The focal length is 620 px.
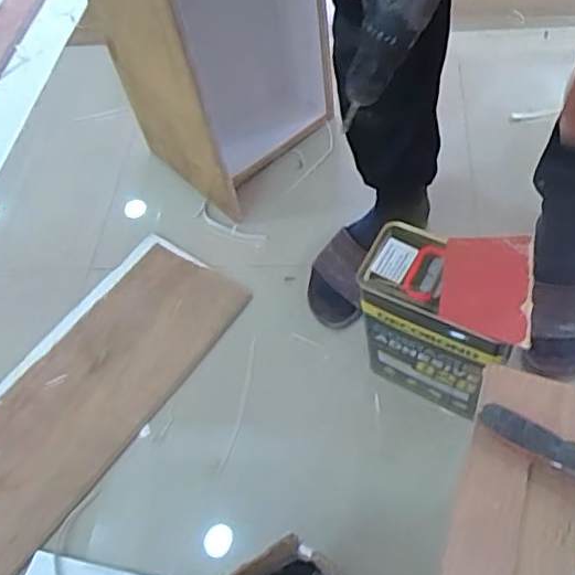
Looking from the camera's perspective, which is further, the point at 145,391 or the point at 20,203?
the point at 20,203

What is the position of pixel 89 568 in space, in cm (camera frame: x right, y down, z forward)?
(-21.3, 30.5, 78.0)

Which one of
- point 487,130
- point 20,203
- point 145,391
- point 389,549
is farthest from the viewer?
point 20,203

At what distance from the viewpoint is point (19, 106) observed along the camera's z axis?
1195mm

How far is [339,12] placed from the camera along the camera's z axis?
64.4cm

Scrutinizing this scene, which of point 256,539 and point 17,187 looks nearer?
point 256,539

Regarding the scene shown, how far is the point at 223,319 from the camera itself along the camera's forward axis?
0.91m

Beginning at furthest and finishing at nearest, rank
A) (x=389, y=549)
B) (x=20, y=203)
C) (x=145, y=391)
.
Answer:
(x=20, y=203) → (x=145, y=391) → (x=389, y=549)

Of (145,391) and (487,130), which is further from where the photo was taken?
(487,130)

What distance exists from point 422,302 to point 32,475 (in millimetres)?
528

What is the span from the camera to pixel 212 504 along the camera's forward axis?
801mm

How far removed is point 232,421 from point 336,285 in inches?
8.62

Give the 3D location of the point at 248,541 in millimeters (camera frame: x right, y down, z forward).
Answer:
(-39, 287, 781)

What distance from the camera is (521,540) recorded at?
470mm

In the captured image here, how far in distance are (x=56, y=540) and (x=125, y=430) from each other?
131 millimetres

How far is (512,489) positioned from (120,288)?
2.113 ft

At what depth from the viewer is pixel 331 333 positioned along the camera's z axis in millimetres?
888

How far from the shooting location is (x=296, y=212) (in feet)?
3.24

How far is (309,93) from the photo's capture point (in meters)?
1.01

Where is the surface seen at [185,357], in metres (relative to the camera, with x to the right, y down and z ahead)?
(-0.132, 0.088, 0.889)

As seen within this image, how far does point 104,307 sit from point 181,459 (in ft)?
0.82

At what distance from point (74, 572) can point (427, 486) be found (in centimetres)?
40.9

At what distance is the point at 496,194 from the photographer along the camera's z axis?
97.5 cm
